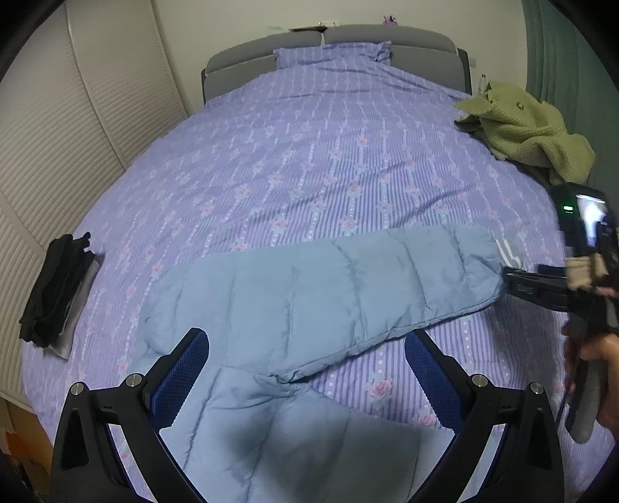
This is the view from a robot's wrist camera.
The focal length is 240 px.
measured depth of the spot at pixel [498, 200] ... 319 millimeters.
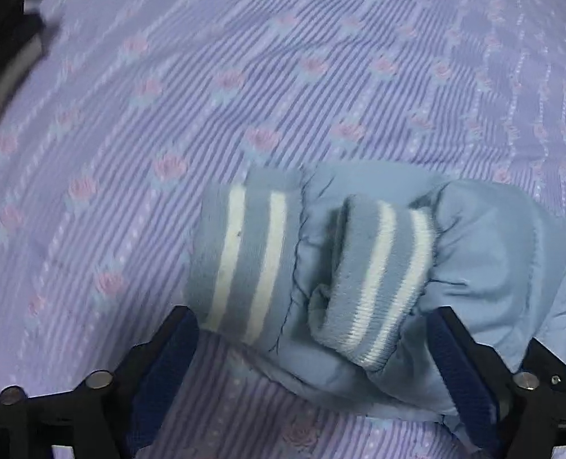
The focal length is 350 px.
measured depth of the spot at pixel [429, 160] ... 256 millimeters.
